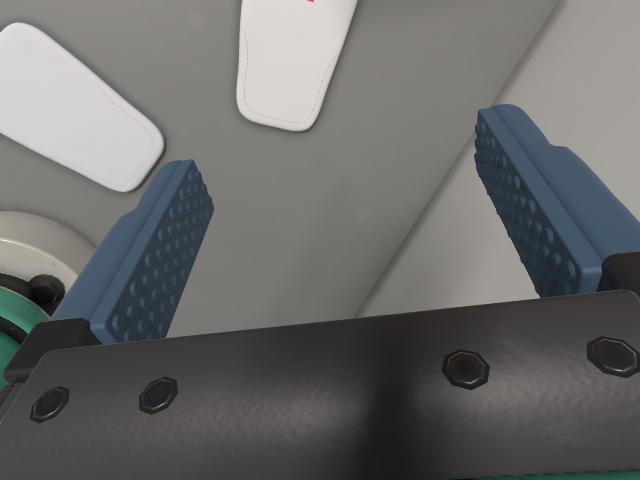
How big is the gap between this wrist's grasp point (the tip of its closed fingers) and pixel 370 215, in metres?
0.278

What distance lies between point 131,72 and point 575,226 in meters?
0.321

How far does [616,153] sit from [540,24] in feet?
0.505

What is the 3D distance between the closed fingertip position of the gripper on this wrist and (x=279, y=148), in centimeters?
24.1

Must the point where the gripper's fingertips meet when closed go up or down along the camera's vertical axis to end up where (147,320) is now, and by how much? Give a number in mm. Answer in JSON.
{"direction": "down", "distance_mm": 38}

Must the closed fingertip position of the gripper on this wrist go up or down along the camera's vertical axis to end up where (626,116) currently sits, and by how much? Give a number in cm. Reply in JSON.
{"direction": "up", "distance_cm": 5.1}

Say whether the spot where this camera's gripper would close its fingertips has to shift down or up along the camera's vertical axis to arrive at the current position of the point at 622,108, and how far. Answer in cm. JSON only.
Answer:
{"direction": "up", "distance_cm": 5.7}

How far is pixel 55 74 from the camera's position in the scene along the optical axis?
29.5 cm

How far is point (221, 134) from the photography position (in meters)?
0.338

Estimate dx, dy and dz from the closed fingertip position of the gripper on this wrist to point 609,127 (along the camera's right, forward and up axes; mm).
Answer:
(173, 139, 47)

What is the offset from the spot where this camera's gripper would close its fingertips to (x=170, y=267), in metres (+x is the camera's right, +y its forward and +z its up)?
(-0.038, -0.022, -0.028)

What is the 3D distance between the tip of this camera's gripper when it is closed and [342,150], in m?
0.248

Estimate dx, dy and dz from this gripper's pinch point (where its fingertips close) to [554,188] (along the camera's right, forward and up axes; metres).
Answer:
(0.038, -0.043, -0.012)

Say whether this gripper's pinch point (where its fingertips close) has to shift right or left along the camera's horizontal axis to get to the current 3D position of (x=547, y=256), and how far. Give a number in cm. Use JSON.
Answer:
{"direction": "right", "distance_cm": 3.6}

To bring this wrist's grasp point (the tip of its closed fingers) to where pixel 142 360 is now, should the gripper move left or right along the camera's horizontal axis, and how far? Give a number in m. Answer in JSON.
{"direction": "left", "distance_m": 0.027}

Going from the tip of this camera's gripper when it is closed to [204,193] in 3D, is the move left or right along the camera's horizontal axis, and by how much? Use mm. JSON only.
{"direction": "left", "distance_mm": 38}

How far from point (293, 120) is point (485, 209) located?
167 mm

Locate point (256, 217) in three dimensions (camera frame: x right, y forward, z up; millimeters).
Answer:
(-56, 375, 20)

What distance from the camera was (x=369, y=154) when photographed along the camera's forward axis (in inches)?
14.41

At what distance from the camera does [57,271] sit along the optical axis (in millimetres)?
319
